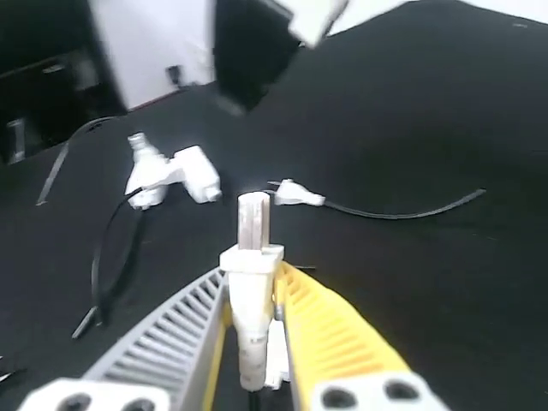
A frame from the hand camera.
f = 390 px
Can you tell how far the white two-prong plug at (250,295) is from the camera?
Approximately 11.5 cm.
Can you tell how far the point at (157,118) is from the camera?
Approximately 47.1 cm.
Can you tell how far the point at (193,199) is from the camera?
Approximately 36.5 cm.
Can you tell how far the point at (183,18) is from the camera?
Approximately 128.8 cm.
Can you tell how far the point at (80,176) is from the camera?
Approximately 40.7 cm.
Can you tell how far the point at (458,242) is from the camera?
Approximately 30.8 cm.
